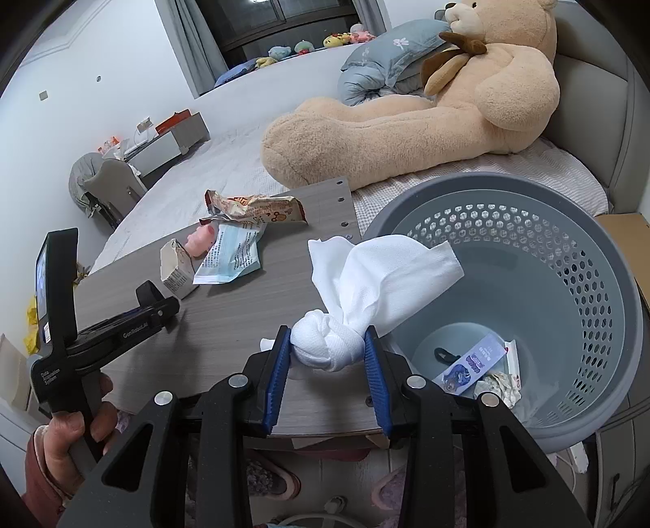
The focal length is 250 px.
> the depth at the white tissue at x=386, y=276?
12.4 cm, roughly.
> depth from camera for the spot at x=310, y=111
58.4 cm from the camera.
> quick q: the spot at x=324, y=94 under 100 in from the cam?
Yes.
